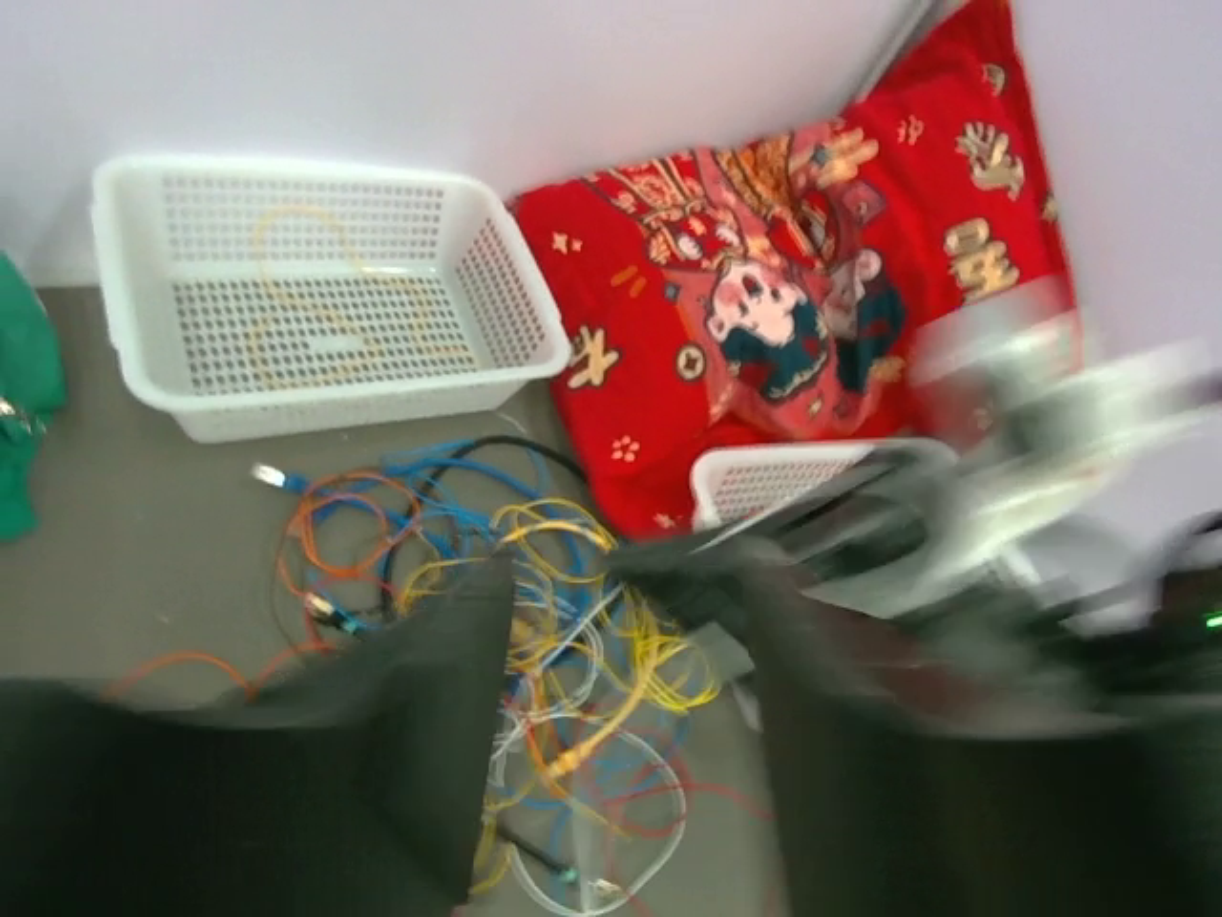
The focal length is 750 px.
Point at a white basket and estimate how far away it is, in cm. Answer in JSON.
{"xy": [291, 297], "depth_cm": 71.7}
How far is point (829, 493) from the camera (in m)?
0.26
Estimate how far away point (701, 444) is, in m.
0.76
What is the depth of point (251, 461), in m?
0.61
